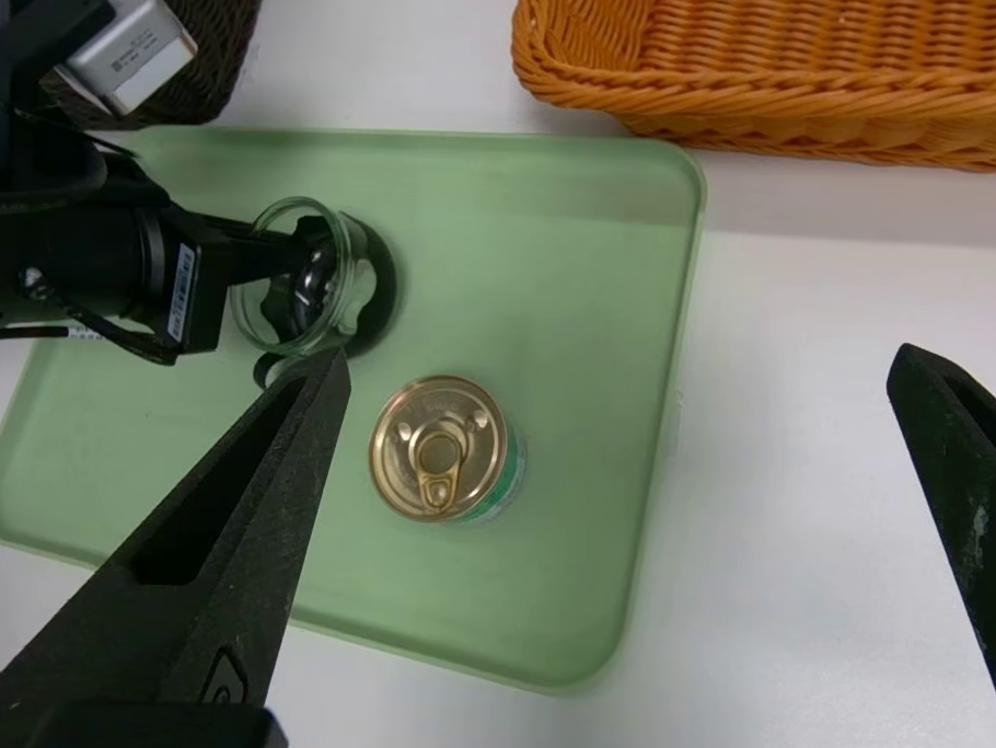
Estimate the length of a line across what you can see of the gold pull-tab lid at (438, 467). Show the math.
Real size ≈ 3.5 cm
Opposite edges: (438, 432), (438, 511)
Size in pixels = 511 - 432 = 79 px
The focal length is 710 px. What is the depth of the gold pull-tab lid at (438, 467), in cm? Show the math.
Depth = focal length * real size / size in pixels = 710 * 3.5 / 79 = 31.5 cm
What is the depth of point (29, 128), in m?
0.247
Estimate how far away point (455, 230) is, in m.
0.387
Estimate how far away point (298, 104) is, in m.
0.446
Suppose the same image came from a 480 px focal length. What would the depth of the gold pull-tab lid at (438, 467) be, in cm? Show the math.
Depth = focal length * real size / size in pixels = 480 * 3.5 / 79 = 21.3 cm
